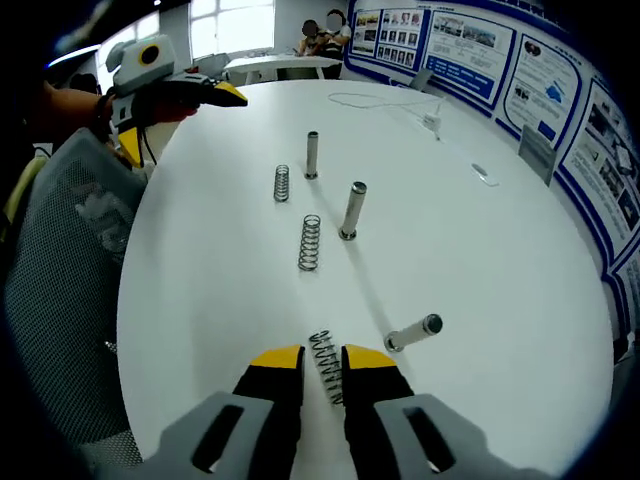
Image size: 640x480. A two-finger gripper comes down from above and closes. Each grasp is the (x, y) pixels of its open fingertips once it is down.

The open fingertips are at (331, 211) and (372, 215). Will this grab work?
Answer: Yes

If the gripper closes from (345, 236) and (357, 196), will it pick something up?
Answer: Yes

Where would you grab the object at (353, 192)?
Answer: [[335, 210], [368, 218]]

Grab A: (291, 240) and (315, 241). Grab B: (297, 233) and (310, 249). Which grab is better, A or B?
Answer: A

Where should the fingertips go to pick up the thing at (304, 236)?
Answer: [[289, 238], [318, 241]]

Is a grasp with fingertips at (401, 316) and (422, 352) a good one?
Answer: Yes

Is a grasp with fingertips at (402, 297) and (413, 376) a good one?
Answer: Yes

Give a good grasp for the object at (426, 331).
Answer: [[389, 308], [431, 360]]

